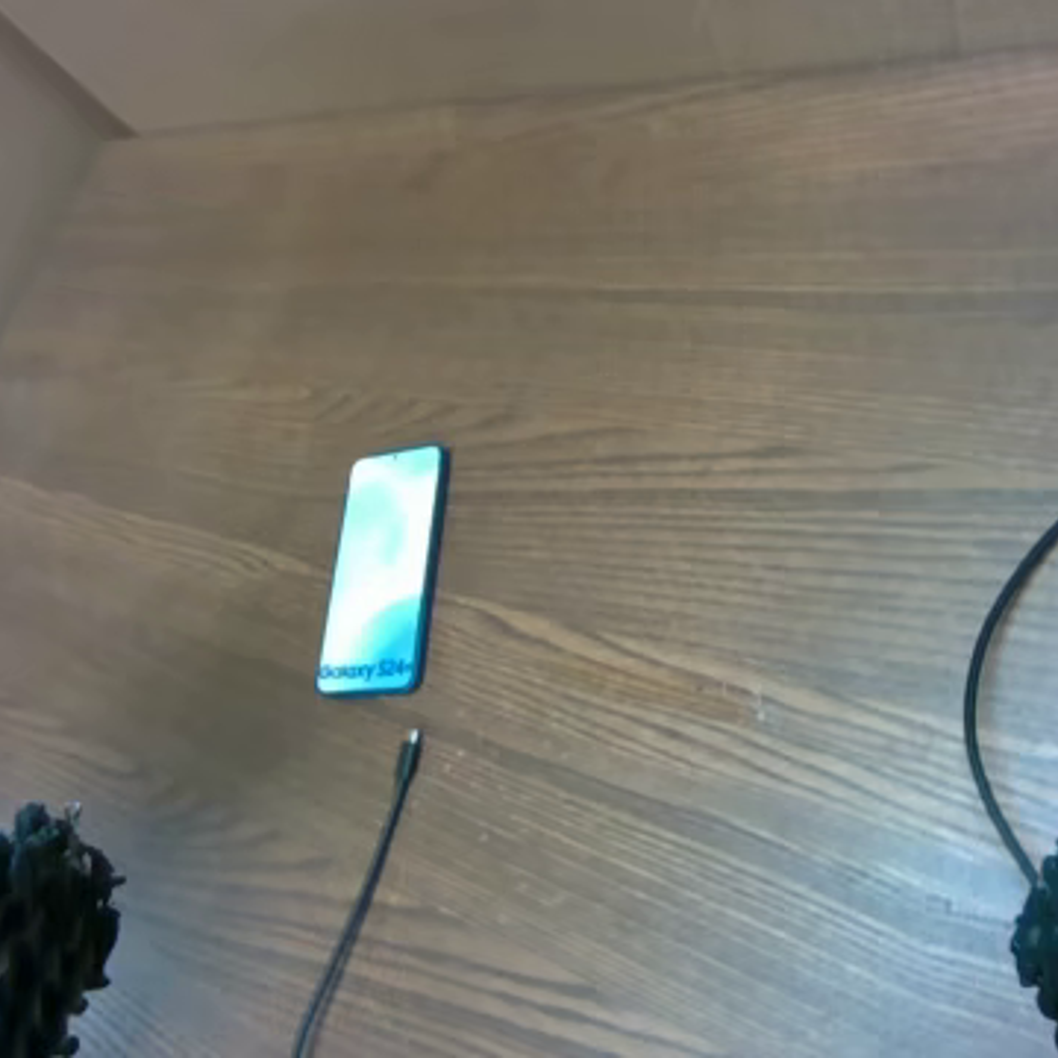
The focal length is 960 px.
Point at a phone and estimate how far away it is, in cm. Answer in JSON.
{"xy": [371, 633], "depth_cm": 57.2}
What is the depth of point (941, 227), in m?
0.507
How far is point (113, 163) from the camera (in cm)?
97.9
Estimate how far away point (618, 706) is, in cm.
49.1
